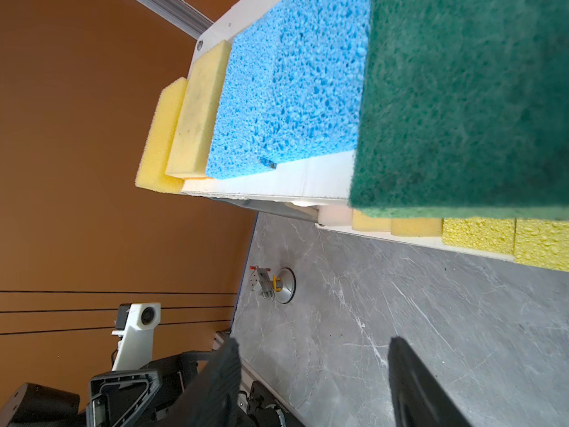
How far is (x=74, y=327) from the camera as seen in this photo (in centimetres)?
65.4

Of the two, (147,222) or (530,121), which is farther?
(147,222)

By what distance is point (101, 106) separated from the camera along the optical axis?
62.0 cm

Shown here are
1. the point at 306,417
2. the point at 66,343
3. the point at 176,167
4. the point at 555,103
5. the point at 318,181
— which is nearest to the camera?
the point at 555,103

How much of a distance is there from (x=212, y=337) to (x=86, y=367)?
0.284m

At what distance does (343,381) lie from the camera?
0.507 m

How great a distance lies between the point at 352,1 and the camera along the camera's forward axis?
13.3cm

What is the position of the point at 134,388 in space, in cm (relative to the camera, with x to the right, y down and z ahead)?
(-15.6, 17.3, 33.0)

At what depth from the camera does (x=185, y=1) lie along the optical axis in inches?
25.69

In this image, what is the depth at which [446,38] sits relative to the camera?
8.7 cm

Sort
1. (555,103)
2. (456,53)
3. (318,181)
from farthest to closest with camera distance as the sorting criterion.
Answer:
(318,181) > (456,53) > (555,103)

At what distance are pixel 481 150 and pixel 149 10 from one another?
0.795 meters

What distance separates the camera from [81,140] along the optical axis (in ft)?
2.005

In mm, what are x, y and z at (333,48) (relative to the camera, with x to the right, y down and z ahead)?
(26, -80, 137)

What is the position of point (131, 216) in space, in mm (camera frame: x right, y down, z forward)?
(-346, 3, 685)

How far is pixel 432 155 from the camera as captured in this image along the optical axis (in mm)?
85

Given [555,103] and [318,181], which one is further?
[318,181]

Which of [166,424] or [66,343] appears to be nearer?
[166,424]

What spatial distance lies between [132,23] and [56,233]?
1.464 feet

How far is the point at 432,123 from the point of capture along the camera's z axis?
0.283 feet

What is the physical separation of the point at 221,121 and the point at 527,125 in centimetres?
20.3

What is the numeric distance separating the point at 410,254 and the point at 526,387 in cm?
20.1

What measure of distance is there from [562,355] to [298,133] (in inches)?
15.40
